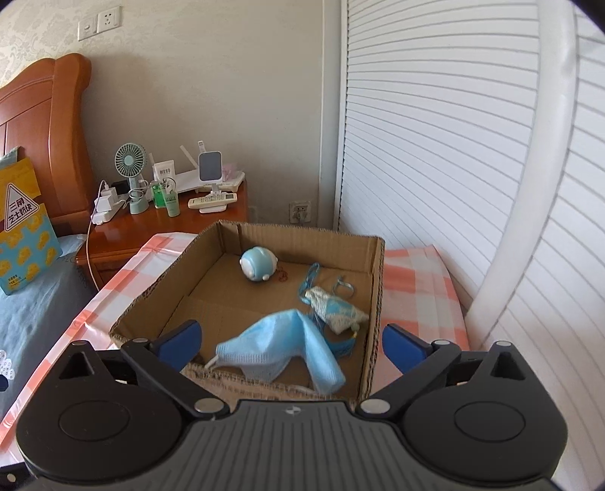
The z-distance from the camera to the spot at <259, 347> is 25.6 cm.
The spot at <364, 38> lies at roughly 56.7 cm from the camera.
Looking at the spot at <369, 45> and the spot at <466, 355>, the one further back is the spot at <369, 45>.
